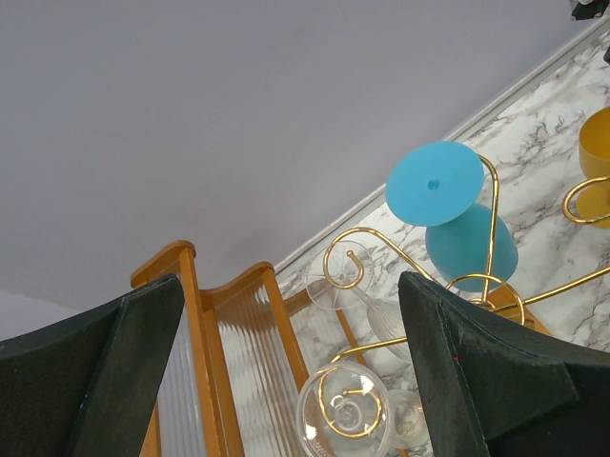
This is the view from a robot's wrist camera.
Question: Give the depth of the surface at (173, 144) relative to the camera. (in centimeters) Format: JSON
Answer: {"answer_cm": 54}

Question: Tell me how far into the scene the surface at (322, 64) sits, measured from the camera. (in centimeters) Format: JSON
Answer: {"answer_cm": 54}

Question: Along the viewing direction, how far away is the surface at (179, 441)? (in centimeters) Format: JSON
Answer: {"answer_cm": 39}

